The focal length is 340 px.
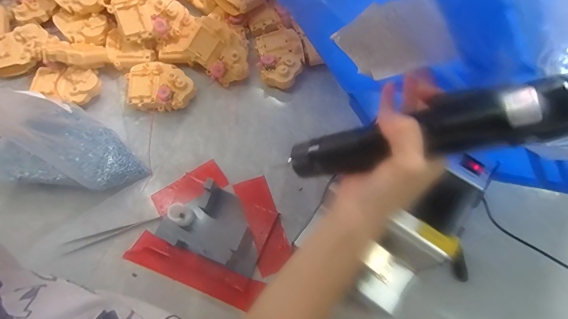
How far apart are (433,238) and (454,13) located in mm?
188

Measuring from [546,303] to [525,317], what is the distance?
36mm

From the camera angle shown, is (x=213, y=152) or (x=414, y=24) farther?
(x=213, y=152)

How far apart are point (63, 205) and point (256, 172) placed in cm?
26.6

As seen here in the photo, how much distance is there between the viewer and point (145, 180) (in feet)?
1.55

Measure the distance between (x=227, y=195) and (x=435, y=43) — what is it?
30.8cm

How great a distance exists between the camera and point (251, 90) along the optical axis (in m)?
0.53

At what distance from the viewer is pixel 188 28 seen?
0.56 m

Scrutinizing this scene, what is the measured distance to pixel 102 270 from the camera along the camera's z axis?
43.1 cm

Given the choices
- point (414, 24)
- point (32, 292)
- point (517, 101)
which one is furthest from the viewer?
point (414, 24)

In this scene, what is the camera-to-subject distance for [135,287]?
1.380 ft

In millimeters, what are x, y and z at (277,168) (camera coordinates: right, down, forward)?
(-9, 13, 479)

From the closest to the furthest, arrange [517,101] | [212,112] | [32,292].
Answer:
[517,101], [32,292], [212,112]

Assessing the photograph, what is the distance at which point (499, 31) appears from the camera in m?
0.22

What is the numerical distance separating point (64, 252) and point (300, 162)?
35.1 centimetres

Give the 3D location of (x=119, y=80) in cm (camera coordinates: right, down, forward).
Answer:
(-26.2, -12.6, 54.0)

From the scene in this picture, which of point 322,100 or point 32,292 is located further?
point 322,100

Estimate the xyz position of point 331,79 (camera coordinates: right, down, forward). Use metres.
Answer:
(0.076, -0.128, 0.537)

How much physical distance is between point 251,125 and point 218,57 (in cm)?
11.3

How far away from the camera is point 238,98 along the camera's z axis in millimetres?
523

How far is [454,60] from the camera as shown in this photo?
0.27 metres

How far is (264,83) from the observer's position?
528 millimetres
